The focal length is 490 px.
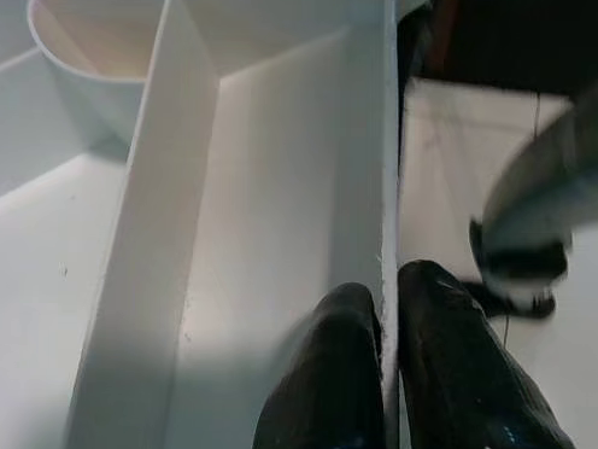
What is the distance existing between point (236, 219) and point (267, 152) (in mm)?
27

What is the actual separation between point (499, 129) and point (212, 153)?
80.7 cm

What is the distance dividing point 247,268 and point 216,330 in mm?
20

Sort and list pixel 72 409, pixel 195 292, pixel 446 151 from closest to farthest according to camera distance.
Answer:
pixel 72 409, pixel 195 292, pixel 446 151

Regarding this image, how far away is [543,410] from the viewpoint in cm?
6.0

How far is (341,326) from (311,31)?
0.146 m

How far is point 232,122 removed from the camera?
0.178 metres

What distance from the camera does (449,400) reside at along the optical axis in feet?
0.205

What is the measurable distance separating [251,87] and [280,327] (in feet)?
0.313

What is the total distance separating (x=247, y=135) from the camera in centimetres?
17.3

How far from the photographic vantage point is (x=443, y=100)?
36.05 inches

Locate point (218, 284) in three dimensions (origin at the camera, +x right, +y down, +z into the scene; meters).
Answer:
(-0.023, 0.018, 0.146)

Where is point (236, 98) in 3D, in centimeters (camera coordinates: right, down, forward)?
(-2.3, -4.7, 18.4)

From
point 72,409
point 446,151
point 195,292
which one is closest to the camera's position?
point 72,409

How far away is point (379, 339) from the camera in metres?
0.082

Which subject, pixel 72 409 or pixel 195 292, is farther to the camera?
pixel 195 292

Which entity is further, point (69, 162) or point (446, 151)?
point (446, 151)

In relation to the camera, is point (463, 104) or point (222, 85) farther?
point (463, 104)

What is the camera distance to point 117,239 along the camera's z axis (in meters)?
0.121

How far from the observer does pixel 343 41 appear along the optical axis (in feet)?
0.616

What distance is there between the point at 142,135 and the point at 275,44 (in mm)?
75

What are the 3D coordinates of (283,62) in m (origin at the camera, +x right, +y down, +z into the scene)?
(-0.006, -0.063, 0.191)

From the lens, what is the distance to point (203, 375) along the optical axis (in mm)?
134
